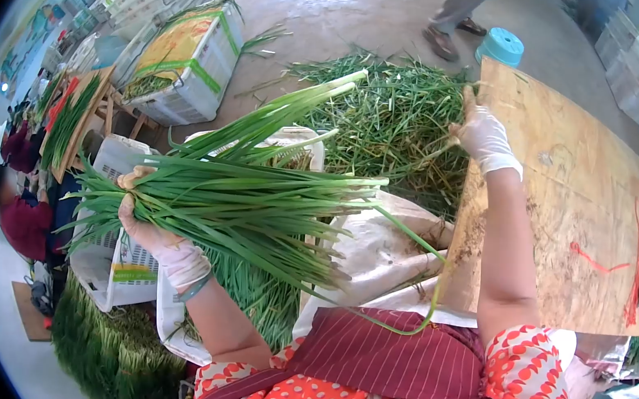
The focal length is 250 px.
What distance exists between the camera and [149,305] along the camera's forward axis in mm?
980

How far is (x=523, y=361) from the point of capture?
0.138m

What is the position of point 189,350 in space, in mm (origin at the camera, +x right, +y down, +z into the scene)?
(-389, 435, 560)

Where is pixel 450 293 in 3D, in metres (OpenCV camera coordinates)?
(0.215, 0.159, 0.357)

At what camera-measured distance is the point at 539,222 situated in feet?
1.133

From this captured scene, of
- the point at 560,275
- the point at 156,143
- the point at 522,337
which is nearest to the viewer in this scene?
the point at 522,337

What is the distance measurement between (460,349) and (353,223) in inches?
12.14

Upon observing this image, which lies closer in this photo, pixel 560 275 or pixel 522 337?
pixel 522 337

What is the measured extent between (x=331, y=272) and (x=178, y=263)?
202 millimetres

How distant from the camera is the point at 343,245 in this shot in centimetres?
46.2

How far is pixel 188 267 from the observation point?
0.917 feet

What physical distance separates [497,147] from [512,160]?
26 mm

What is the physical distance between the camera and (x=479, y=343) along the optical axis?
0.672 ft

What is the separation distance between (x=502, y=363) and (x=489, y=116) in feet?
1.029

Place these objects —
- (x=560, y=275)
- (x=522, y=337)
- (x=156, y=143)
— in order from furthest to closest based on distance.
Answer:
(x=156, y=143) → (x=560, y=275) → (x=522, y=337)

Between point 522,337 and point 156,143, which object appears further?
point 156,143

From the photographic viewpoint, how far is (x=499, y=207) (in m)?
0.249

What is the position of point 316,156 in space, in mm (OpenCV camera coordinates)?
(-7, -104, 609)

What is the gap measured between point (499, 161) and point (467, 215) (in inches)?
6.18

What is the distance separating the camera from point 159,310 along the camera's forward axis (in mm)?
583

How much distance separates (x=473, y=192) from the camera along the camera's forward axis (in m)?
0.387

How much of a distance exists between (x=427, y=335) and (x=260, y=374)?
189 mm
